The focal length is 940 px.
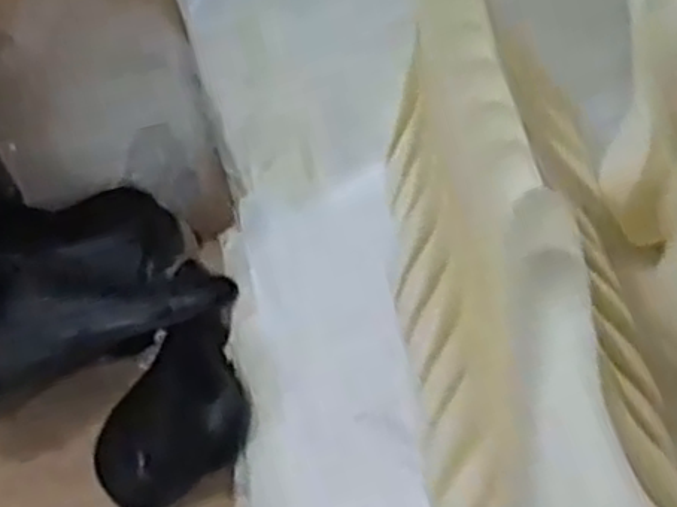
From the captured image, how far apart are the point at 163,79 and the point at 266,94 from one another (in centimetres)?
10.6

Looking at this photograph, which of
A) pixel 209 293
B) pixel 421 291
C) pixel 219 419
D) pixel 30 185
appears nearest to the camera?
pixel 421 291

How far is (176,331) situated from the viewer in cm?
88.2

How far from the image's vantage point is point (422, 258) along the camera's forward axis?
2.211 feet

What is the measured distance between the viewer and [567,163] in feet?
2.28

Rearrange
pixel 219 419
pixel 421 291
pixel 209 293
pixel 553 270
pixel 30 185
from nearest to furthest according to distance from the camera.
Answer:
pixel 553 270 < pixel 421 291 < pixel 219 419 < pixel 209 293 < pixel 30 185

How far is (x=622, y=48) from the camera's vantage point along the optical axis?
2.471 ft

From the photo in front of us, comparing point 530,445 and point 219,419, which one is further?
point 219,419

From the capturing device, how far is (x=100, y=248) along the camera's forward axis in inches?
34.35

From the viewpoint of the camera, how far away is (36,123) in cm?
87.1

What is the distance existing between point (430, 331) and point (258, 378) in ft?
0.62

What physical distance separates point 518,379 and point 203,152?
41.5cm

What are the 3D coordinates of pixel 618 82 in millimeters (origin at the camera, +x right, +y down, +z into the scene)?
(232, -142, 760)

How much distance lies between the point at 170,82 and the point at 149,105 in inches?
1.28

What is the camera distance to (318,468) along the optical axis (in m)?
0.70

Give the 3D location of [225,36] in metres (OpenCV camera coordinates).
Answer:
(-0.087, -0.170, 0.743)

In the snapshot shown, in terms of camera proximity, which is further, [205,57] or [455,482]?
[205,57]

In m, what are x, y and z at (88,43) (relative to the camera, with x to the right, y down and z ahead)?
(-0.209, -0.177, 0.808)

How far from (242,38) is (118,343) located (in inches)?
12.39

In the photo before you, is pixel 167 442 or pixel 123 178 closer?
pixel 167 442

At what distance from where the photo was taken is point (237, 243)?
0.84 meters

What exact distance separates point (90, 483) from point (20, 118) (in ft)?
1.08

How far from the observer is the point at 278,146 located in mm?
798
